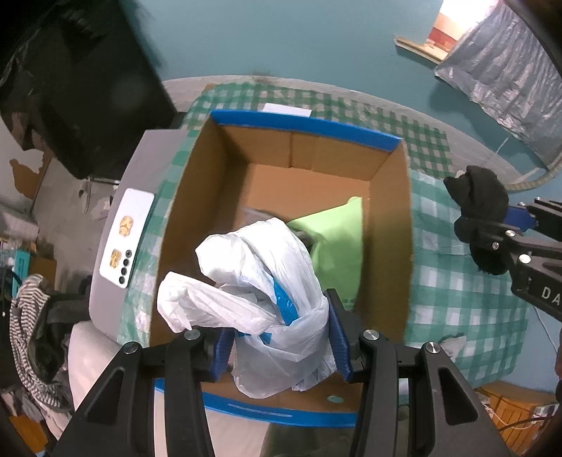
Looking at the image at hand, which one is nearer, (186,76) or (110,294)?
(110,294)

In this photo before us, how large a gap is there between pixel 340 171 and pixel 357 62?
0.64m

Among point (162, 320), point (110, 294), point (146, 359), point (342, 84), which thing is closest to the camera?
point (146, 359)

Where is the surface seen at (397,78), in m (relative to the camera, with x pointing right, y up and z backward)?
(0.441, 0.578, -0.591)

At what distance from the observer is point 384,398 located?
0.04m

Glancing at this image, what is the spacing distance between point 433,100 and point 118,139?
4.389 ft

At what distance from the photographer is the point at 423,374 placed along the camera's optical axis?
51 millimetres

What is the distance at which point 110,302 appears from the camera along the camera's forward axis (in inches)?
10.11

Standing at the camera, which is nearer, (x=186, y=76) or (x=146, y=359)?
(x=146, y=359)

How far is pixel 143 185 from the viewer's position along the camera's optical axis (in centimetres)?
31.0

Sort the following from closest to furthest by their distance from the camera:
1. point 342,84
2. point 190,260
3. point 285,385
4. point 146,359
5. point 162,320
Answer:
point 146,359 < point 285,385 < point 162,320 < point 190,260 < point 342,84

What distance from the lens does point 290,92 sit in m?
0.77

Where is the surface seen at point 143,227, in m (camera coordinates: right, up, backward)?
(-0.214, 0.003, -0.288)

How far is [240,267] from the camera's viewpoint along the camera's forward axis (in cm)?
8.3

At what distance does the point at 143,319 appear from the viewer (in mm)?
255

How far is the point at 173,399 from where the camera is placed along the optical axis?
4.1cm

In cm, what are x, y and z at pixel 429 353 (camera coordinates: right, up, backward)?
(5.5, -4.6, -5.6)

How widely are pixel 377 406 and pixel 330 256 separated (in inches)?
8.87

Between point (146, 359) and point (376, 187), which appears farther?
point (376, 187)

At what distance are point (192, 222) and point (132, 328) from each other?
207mm

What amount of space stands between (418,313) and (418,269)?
0.07 meters

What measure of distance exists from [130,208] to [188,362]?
1.087ft

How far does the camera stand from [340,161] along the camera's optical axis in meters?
0.27
